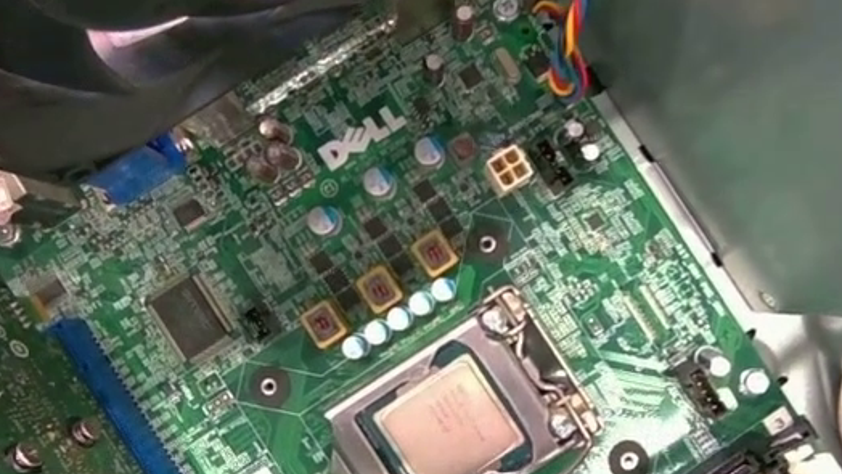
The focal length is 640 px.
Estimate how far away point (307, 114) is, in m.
0.188
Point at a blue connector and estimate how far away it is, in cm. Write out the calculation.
Location: (155, 163)
Edges: (103, 194), (177, 149)
Span in pixels = √((177 − 103)² + (194 − 149)²) = 87 px
Actual span ≈ 2.3 cm
Distance = focal length × actual span / span in pixels = 640 × 2.3 / 87 = 16.9 cm
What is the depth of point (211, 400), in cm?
18.3
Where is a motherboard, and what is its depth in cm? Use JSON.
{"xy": [400, 299], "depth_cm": 18.0}
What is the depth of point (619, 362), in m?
0.188
